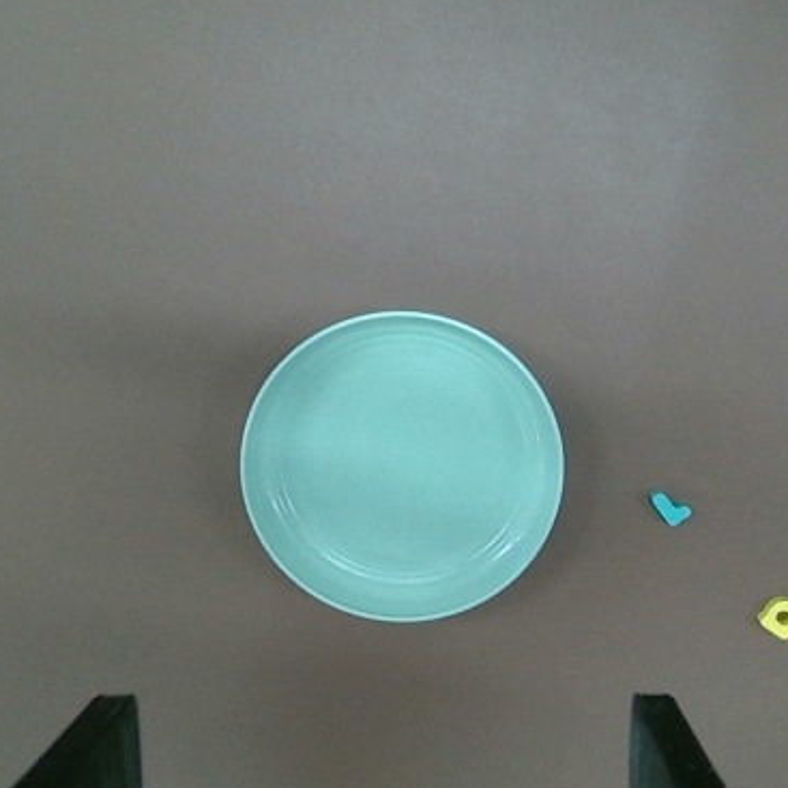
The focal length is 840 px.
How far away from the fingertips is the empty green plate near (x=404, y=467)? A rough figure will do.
~37 centimetres

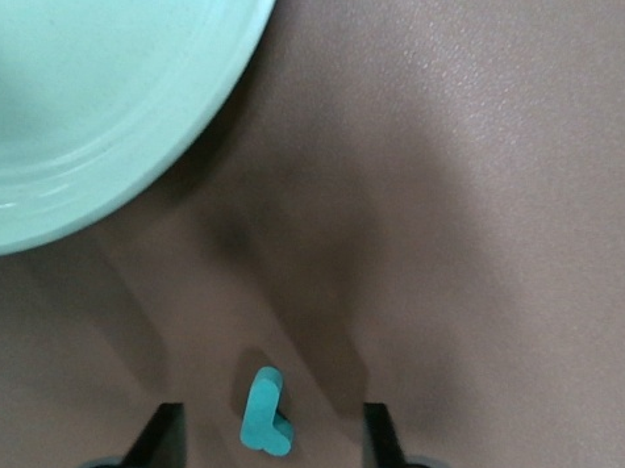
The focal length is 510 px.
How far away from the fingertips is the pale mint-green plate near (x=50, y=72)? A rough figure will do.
~13 centimetres

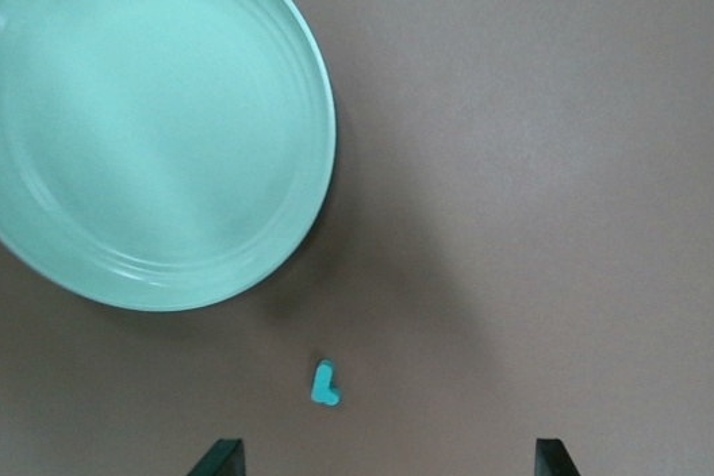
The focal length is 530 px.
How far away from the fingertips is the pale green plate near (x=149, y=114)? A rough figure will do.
~23 centimetres

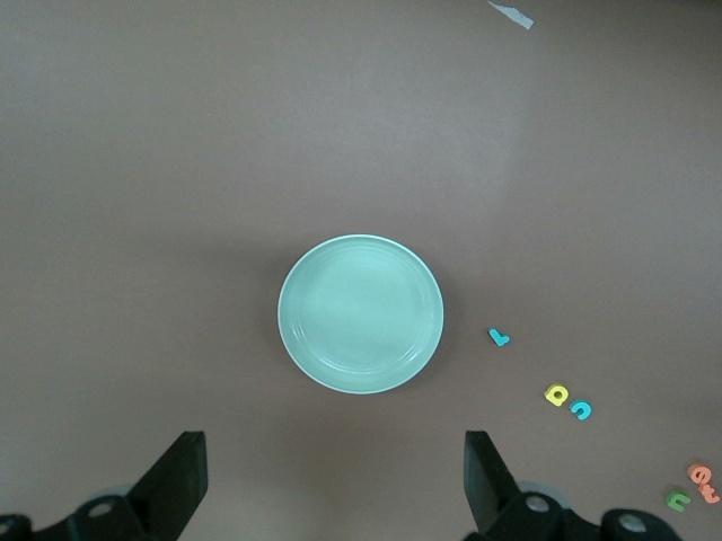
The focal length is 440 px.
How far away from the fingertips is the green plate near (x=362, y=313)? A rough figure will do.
~38 centimetres

